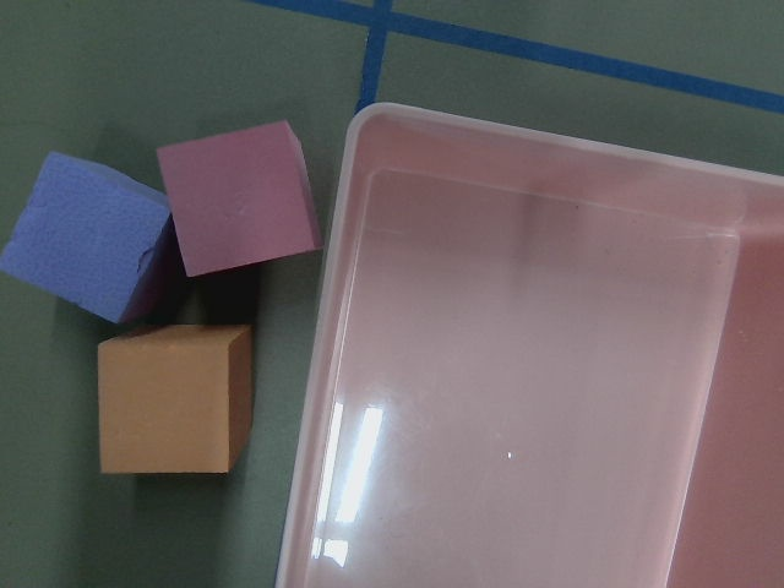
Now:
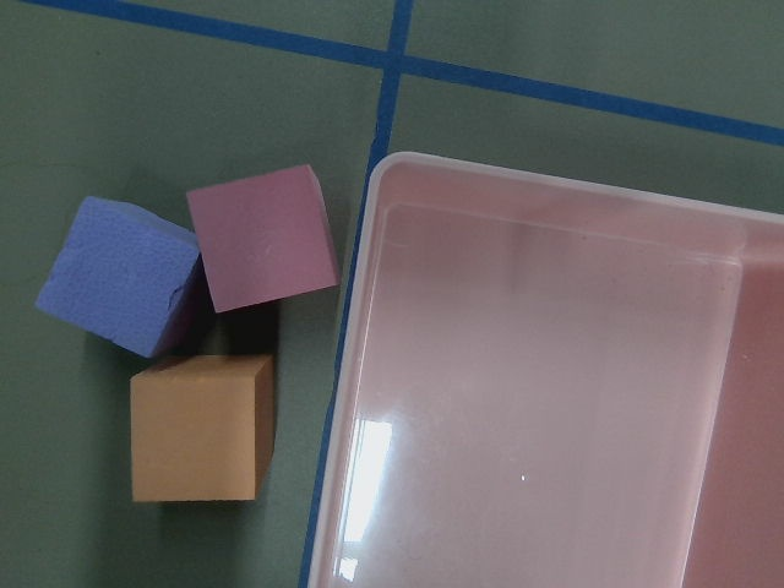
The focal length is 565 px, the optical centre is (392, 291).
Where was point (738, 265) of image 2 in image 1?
[735, 237]
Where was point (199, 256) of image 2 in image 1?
[169, 217]
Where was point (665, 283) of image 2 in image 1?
[660, 256]
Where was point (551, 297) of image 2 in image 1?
[542, 268]
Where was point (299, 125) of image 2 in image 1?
[280, 84]
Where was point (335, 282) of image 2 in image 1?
[313, 246]
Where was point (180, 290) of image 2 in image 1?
[150, 253]
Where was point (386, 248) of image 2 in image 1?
[370, 215]
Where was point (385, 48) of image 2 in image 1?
[371, 4]
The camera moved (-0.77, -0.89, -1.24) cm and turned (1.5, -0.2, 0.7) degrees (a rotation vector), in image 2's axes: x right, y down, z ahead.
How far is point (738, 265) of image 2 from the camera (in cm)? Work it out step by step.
Same point in image 1: (735, 237)
Lens distortion: small
Corrected for the turn = (735, 237) rotated by (-1.5, 0.2, -0.7) degrees = (736, 248)
Disparity in y = 248 − 265 = -17 px
Pixels from centre = 248 − 291 = -43 px
Depth = (focal length × move down − pixels from centre × move ahead) / disparity = (565 × (-0.89) − (-43) × (-1.24)) / (-17) = (-502.85 − 53.32) / (-17) = -556.17 / (-17) = 32.7 cm
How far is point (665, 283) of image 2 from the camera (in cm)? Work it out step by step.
Same point in image 1: (660, 256)
Lens distortion: small
Corrected for the turn = (660, 256) rotated by (-1.5, 0.2, -0.7) degrees = (662, 267)
Disparity in y = 267 − 283 = -16 px
Pixels from centre = 267 − 291 = -24 px
Depth = (focal length × move down − pixels from centre × move ahead) / disparity = (565 × (-0.89) − (-24) × (-1.24)) / (-16) = (-502.85 − 29.76) / (-16) = -532.61 / (-16) = 33.3 cm
